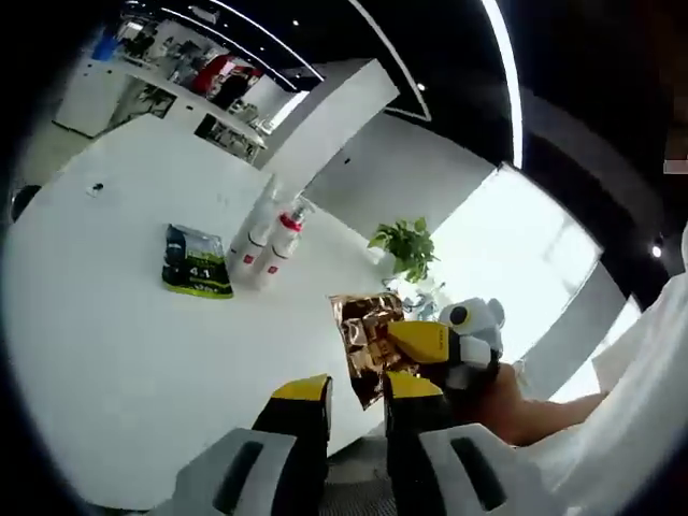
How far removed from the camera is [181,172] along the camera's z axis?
41.4 centimetres

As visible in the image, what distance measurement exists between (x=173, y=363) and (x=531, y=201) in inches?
120.81

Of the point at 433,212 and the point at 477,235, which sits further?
the point at 433,212

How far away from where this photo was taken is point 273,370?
26.7 cm

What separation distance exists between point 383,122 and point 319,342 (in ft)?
12.997

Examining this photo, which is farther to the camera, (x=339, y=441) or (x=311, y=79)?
(x=311, y=79)

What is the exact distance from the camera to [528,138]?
5.568ft

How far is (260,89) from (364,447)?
6733mm

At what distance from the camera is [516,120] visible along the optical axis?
4.215 ft

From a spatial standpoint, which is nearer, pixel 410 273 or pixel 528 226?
pixel 410 273

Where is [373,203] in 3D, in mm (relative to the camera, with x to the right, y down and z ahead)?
(256, -924, 2995)

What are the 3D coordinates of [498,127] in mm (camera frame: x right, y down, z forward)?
(1824, -1835, 2023)

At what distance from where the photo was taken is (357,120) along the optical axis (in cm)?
249.6

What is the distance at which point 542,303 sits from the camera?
1769 millimetres

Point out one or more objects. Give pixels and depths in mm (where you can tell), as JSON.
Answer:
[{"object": "crinkled gold foil sachet", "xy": [370, 335]}, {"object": "round white table", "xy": [129, 355]}, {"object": "green potted plant", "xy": [406, 246], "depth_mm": 1136}]

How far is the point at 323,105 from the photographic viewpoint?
2.128m

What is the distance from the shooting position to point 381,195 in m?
2.969

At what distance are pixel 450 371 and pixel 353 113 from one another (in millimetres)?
3042
